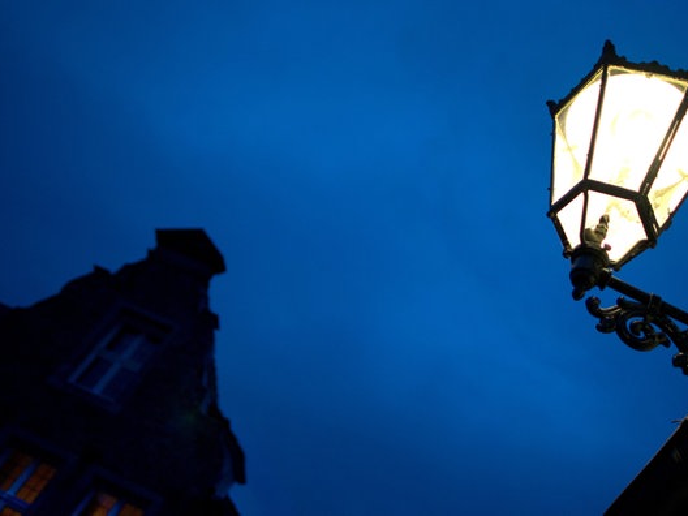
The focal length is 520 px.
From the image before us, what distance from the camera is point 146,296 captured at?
12.9m

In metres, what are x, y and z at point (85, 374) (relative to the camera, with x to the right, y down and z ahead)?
(-5.78, 2.60, 11.32)

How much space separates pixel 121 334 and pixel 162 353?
1.36 meters

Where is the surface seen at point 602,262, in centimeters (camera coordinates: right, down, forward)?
(140, 3, 294)

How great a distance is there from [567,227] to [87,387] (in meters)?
10.8

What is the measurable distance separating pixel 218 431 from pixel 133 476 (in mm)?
1805

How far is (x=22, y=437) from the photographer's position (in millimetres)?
9888

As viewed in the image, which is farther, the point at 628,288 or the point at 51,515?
the point at 51,515

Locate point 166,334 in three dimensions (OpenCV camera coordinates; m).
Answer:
(-4.31, 1.85, 12.39)

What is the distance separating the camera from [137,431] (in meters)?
10.5

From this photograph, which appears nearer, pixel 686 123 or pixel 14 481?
pixel 686 123

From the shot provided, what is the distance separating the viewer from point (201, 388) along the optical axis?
11.6 metres

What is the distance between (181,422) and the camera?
10901mm

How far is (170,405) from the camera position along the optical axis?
1110 cm

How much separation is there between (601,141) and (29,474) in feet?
36.4

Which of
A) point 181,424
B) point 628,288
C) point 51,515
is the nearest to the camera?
point 628,288

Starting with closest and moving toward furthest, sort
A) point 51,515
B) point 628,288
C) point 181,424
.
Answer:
1. point 628,288
2. point 51,515
3. point 181,424

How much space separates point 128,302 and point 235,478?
4912mm

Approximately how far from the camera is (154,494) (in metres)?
9.69

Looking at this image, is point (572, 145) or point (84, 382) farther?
point (84, 382)

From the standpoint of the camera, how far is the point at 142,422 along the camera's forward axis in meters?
10.6

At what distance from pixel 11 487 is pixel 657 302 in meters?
11.0

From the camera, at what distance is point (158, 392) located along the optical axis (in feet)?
36.8
